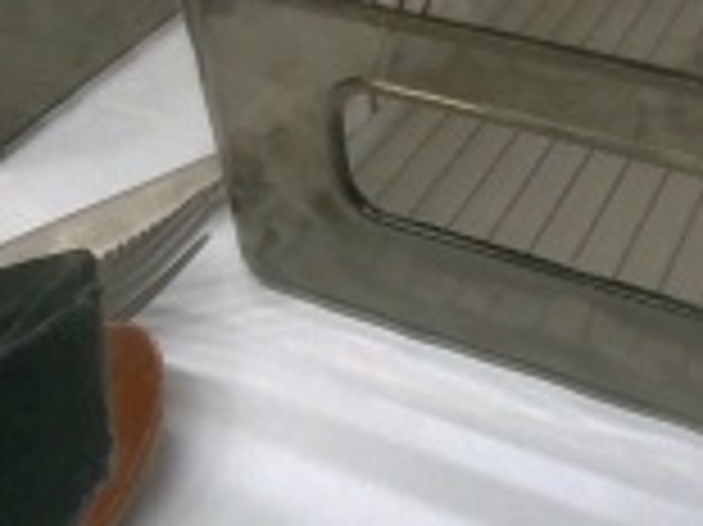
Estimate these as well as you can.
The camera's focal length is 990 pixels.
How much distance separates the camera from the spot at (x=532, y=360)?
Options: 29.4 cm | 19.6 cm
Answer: 19.6 cm
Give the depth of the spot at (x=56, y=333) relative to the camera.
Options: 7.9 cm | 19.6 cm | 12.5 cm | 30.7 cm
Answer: 7.9 cm
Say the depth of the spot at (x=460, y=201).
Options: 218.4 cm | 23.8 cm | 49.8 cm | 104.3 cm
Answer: 23.8 cm
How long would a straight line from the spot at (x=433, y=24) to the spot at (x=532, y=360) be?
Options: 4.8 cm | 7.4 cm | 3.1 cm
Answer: 7.4 cm
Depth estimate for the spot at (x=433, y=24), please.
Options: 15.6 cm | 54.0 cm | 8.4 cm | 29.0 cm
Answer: 15.6 cm
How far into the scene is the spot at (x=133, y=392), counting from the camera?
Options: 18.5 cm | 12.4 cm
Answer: 18.5 cm
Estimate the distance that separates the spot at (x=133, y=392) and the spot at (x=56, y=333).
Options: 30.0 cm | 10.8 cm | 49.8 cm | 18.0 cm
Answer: 10.8 cm
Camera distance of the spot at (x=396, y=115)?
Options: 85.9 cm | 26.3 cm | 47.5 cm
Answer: 26.3 cm
